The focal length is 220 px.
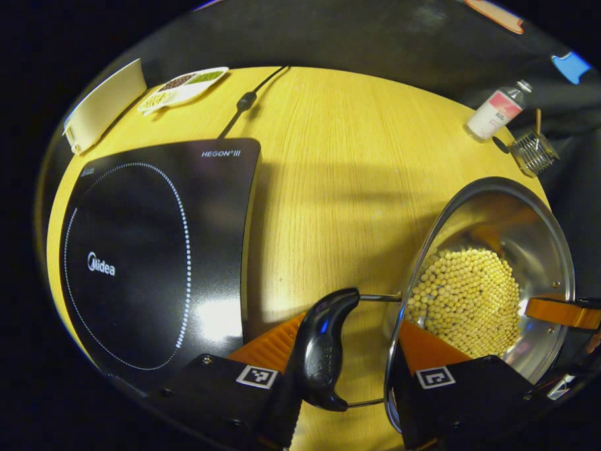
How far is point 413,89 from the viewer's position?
0.284m

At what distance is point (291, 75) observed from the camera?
0.285m

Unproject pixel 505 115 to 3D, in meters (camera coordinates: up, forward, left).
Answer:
(0.204, 0.159, -0.294)

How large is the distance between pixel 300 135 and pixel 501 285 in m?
0.298

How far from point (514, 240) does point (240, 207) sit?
271 millimetres

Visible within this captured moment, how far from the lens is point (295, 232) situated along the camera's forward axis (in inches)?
7.20

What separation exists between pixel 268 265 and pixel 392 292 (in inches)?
4.35

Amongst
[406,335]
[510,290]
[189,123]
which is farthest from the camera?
[189,123]

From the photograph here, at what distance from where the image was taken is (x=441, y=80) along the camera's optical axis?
257 mm

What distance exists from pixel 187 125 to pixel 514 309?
48.5 cm

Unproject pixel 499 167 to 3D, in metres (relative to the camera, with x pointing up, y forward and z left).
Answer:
(0.119, 0.222, -0.325)

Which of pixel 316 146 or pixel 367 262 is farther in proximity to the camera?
pixel 316 146

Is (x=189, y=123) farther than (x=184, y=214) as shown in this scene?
Yes

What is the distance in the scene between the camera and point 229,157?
0.506 feet

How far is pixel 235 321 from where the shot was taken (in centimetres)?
11.2

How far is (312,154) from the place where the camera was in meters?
0.215

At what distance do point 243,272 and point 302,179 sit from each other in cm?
11.9

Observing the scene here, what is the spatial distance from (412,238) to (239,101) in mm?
266

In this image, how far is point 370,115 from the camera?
0.801 ft

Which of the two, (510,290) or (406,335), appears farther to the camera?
(510,290)

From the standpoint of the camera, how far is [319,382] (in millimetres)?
78

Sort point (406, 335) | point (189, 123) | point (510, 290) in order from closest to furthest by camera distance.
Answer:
point (406, 335), point (510, 290), point (189, 123)

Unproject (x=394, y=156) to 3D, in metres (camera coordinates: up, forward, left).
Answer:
(0.095, 0.218, -0.107)
